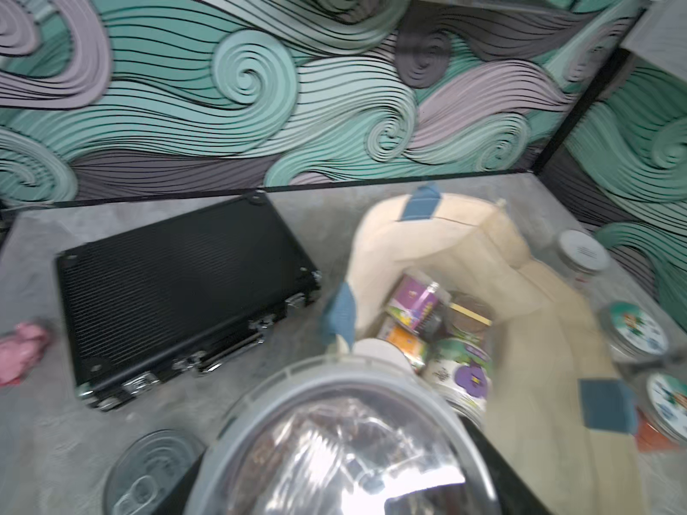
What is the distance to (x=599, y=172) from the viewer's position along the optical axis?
691 millimetres

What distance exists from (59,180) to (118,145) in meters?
0.12

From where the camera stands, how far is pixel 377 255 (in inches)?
12.89

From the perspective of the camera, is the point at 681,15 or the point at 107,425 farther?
the point at 681,15

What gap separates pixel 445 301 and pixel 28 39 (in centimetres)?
62.0

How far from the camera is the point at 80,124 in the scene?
1.496 feet

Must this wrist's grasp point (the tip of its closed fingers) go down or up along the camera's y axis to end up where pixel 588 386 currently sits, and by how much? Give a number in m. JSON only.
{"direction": "down", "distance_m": 0.058}

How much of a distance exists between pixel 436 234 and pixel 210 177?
0.47m

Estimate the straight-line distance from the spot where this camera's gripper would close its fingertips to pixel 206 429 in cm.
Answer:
32.3

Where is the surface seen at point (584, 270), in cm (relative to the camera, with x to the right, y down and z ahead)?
(38.8, 2.0, 46.2)

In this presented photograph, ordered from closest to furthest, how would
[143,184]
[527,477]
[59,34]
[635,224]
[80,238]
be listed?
1. [527,477]
2. [59,34]
3. [80,238]
4. [143,184]
5. [635,224]

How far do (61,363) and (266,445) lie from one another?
45.3cm

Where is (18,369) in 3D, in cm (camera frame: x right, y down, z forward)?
(-36.2, 11.7, 31.9)

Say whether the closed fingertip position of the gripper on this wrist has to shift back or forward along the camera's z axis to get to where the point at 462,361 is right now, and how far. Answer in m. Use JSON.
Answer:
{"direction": "forward", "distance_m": 0.250}

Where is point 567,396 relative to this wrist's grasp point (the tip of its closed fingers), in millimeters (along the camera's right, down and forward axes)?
(218, 74, 182)

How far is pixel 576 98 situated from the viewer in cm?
70.3

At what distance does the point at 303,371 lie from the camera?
0.225 feet

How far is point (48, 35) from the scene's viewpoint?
37.6 centimetres

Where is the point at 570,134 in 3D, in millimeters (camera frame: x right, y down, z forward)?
(582, -293, 741)

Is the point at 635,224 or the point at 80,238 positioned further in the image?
the point at 635,224

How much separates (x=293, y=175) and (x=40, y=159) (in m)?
0.42

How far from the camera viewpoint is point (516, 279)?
0.30 meters

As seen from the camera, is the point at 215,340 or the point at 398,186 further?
the point at 398,186

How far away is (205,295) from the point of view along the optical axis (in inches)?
14.66

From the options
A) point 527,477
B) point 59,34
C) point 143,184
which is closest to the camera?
point 527,477

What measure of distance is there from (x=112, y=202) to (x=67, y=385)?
1.069ft

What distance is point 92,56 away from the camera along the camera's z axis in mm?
403
